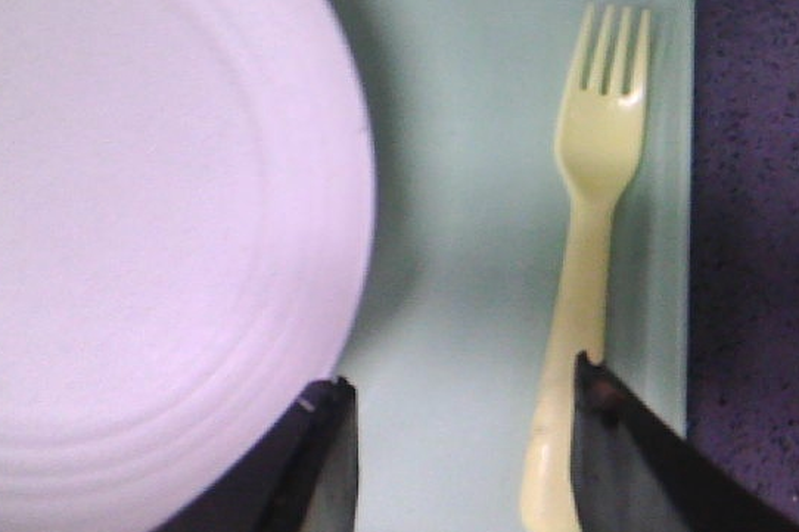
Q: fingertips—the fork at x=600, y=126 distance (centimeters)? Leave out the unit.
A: 12.4
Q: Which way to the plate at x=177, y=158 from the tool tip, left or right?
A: left
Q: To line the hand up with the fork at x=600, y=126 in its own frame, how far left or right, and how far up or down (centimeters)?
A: right 4.2 and up 2.4
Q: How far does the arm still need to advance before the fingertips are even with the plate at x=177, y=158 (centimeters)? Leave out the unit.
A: 11.9
